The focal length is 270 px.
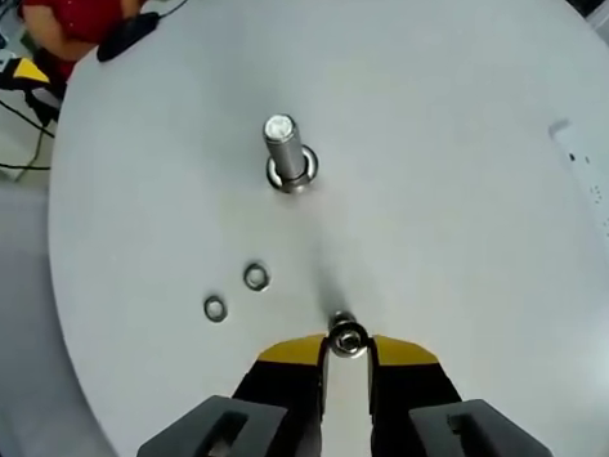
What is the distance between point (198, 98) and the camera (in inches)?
8.97

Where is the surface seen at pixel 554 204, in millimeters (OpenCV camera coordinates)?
(234, -21, 177)

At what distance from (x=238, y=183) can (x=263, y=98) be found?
82mm

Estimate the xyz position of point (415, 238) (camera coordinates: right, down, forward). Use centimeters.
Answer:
(7.9, 0.8, 18.5)

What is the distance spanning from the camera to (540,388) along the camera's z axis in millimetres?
145

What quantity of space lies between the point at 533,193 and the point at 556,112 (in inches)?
5.49

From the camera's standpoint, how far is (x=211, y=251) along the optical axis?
19.6cm

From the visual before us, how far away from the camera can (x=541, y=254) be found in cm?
17.0

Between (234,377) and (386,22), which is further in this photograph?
(386,22)

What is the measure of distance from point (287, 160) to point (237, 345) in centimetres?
13.2

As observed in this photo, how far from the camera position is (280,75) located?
22.5 cm

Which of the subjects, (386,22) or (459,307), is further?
(386,22)

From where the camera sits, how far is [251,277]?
0.621 feet

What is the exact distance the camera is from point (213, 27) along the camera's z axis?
0.834 ft

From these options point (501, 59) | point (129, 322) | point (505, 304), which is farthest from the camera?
point (501, 59)

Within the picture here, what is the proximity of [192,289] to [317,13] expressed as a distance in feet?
1.023

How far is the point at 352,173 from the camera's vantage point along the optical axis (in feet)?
0.651

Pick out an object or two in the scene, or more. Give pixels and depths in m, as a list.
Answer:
- small round washer (346, 337): 0.126 m
- large upright bolt (290, 153): 0.150 m
